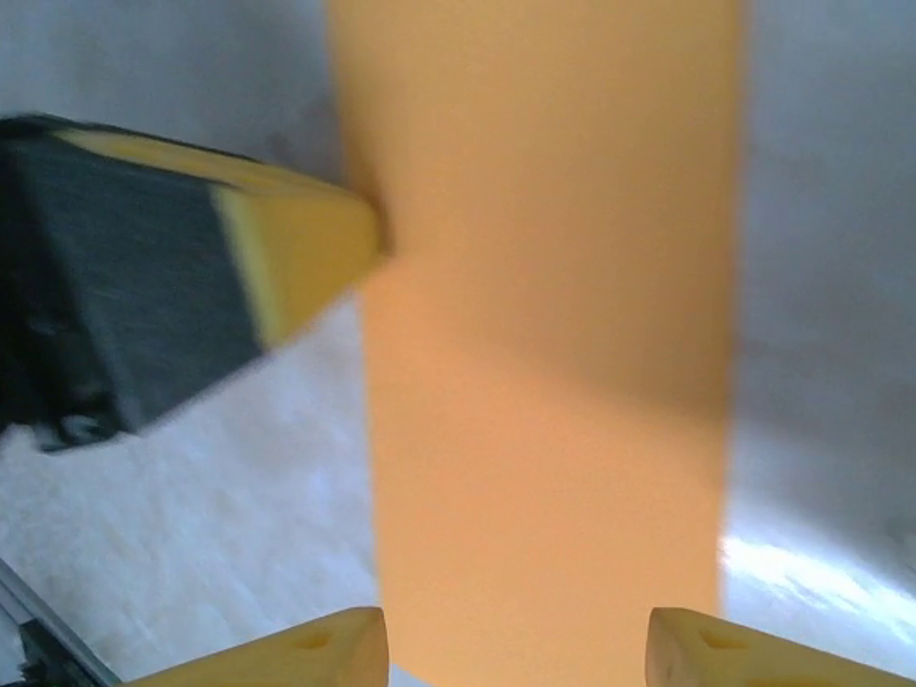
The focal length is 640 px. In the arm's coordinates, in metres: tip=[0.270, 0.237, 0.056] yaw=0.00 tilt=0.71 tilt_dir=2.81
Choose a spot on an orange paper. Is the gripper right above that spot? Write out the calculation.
Orange paper: at (540, 145)
Spot straight below the gripper: (658, 534)
Offset right in the picture ≈ -0.027 m
Offset up in the picture ≈ 0.075 m
Picture right, in the arm's axes = (cos(yaw), sin(yaw)) = (cos(0.00), sin(0.00)) = (1.000, 0.000)
Picture up, in the arm's axes = (-sin(yaw), cos(yaw)) = (0.000, 1.000)
Move = offset right * picture right + offset up * picture up = -0.027 * (1.000, 0.000) + 0.075 * (0.000, 1.000) = (-0.027, 0.075) m
New position = tip + move = (0.270, 0.237) + (-0.027, 0.075) = (0.243, 0.312) m
Length of the move = sqrt((-0.027)^2 + 0.075^2) = 0.080 m
Lined up (within 0.02 m)? 0.080 >= 0.02, so no
